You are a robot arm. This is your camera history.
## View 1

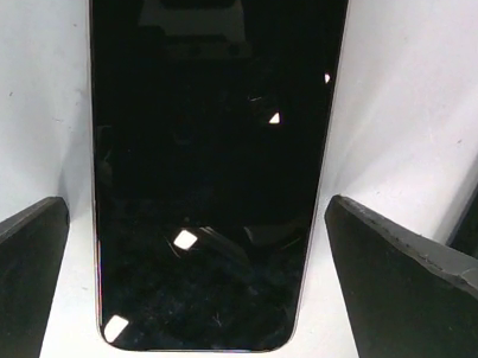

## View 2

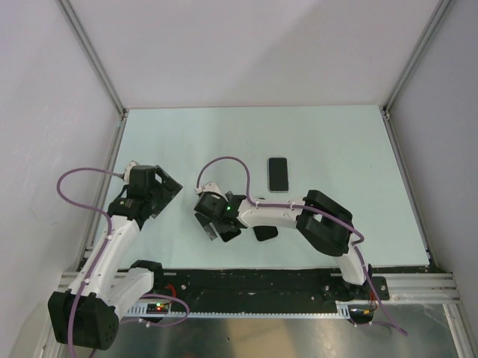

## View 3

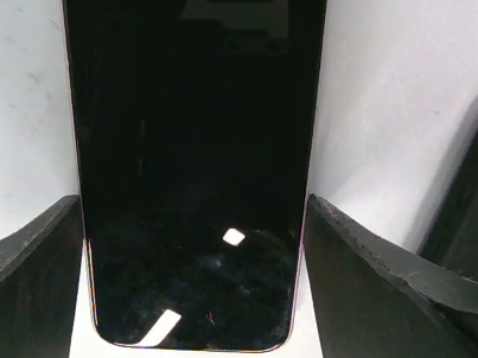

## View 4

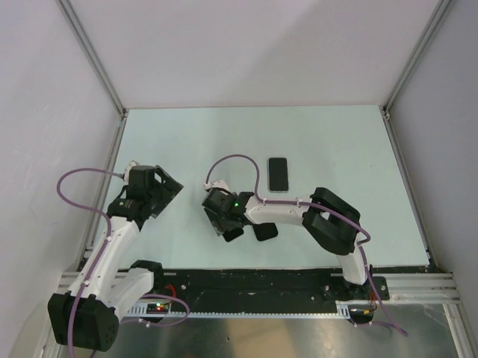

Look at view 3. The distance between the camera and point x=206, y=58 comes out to 12.7 centimetres.
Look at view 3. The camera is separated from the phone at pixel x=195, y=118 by 13.4 centimetres.
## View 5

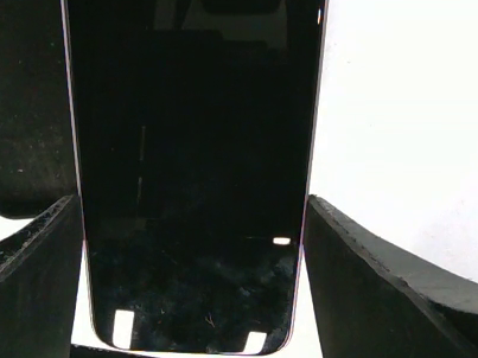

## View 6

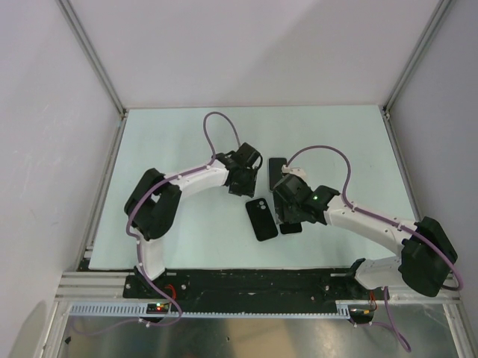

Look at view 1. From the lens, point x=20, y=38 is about 12.8 centimetres away.
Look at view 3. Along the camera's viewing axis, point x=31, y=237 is 10.3 centimetres out.
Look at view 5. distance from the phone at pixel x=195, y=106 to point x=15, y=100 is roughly 11.4 centimetres
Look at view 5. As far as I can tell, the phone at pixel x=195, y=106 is 13.3 centimetres from the camera.
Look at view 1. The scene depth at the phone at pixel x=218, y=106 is 13.7 centimetres.
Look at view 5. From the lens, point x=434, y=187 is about 22.5 centimetres away.
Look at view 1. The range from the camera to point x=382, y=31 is 14.1 centimetres.
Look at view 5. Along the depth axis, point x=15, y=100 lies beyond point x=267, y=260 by 4.9 centimetres.
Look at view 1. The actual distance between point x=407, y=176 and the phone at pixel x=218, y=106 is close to 7.0 centimetres.
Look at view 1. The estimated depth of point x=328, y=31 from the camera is 13.3 centimetres.
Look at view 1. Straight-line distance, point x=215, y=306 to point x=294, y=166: 5.8 centimetres.
